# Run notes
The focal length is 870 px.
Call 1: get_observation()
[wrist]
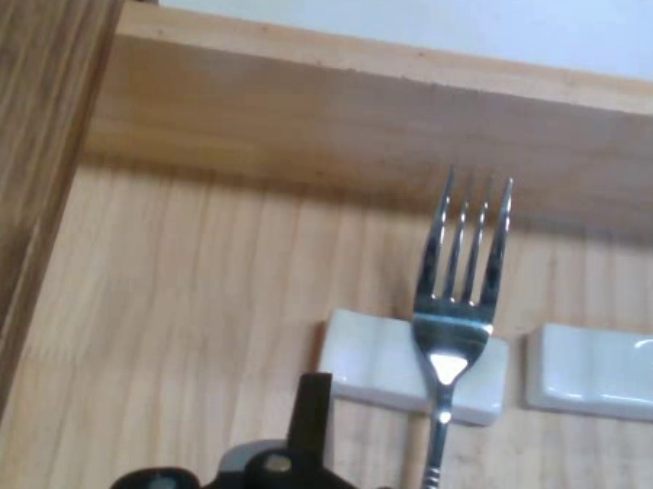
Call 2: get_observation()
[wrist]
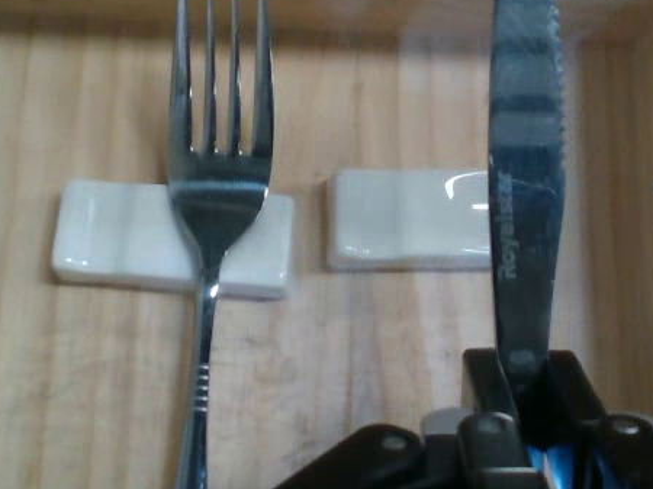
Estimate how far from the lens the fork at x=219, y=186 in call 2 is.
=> approx. 28.5 cm
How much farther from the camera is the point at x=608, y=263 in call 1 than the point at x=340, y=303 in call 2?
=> 9.1 cm
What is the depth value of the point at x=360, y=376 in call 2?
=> approx. 29.6 cm
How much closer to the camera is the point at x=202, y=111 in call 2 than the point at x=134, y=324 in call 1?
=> 7.3 cm
